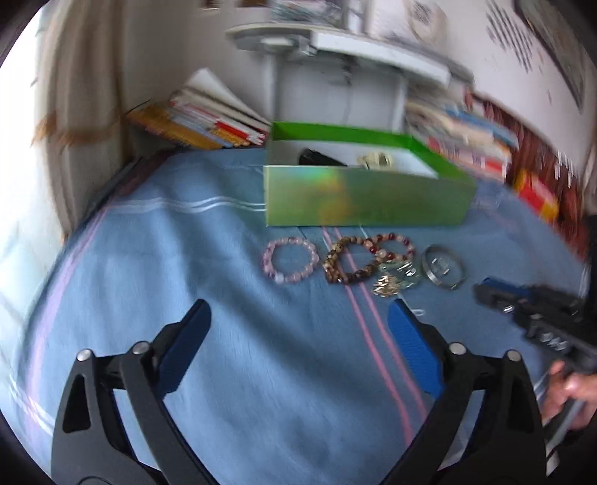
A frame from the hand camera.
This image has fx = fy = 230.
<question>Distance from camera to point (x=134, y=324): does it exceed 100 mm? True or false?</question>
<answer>true</answer>
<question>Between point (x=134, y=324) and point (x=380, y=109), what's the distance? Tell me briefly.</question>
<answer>My estimate is 708 mm.</answer>
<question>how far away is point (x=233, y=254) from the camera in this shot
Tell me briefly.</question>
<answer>That's 216 mm.</answer>
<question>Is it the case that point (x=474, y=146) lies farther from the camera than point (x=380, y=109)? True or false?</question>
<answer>false</answer>
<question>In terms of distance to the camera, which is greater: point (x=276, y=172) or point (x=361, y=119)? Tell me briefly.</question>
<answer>It's point (x=361, y=119).</answer>
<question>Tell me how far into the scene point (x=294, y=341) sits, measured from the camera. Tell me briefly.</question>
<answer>Around 154 mm.</answer>
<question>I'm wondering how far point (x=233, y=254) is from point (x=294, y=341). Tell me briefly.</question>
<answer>approx 105 mm</answer>
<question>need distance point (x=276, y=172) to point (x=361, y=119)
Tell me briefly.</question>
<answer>Close to 505 mm.</answer>
